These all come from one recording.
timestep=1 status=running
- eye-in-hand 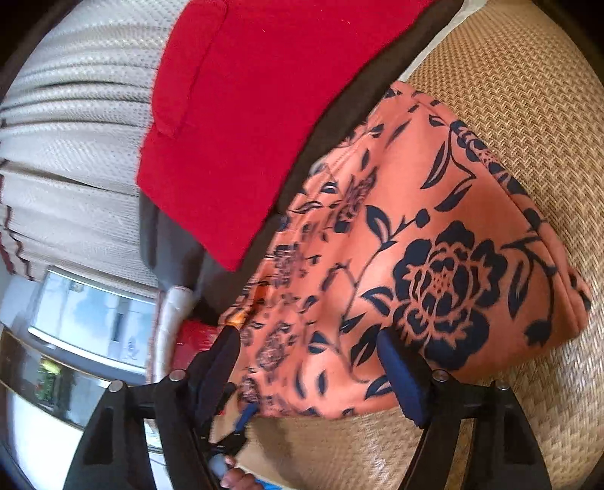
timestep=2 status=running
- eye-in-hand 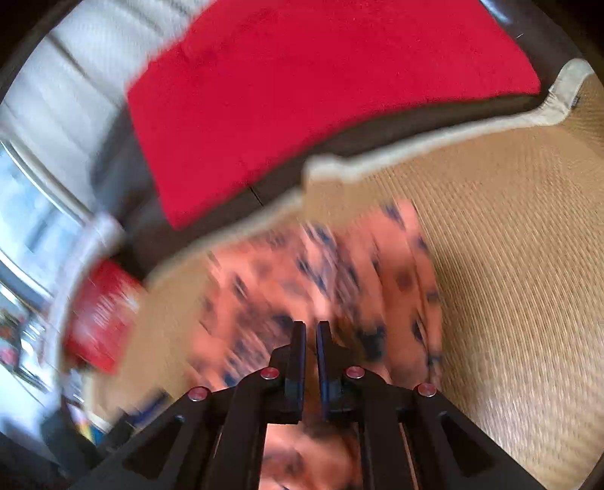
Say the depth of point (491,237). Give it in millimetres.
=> Approx. 159 millimeters.
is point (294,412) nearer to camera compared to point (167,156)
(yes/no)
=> Yes.
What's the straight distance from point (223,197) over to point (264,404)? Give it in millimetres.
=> Approx. 448 millimeters.
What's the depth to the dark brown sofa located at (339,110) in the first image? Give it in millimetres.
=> Approx. 340 millimeters.
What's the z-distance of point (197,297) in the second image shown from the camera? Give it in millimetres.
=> Approx. 347 millimeters.
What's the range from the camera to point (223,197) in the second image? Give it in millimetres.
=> Approx. 443 millimeters.
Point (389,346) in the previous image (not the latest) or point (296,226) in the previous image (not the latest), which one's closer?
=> Point (389,346) in the previous image (not the latest).
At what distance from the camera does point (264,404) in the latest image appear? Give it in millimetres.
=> Approx. 64 millimeters.
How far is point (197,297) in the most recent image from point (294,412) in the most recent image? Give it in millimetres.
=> Approx. 333 millimeters.
